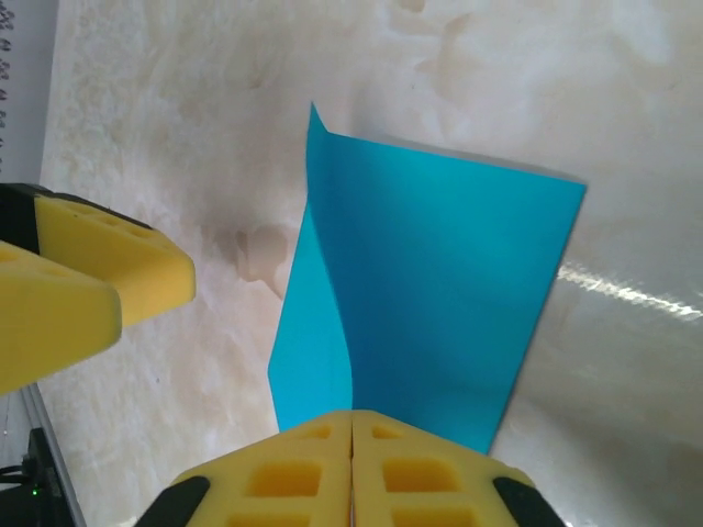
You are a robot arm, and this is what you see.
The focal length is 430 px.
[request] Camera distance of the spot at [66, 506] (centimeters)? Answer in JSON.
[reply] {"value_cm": 37.9}
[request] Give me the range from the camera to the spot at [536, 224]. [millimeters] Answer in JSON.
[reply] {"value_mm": 102}
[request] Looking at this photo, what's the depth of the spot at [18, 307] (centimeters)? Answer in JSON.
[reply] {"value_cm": 8.9}
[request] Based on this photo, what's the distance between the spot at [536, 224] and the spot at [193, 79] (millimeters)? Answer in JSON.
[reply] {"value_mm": 208}
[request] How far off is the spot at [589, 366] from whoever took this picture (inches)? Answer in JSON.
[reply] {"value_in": 3.7}
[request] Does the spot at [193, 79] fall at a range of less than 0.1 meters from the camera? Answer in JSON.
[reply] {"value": false}
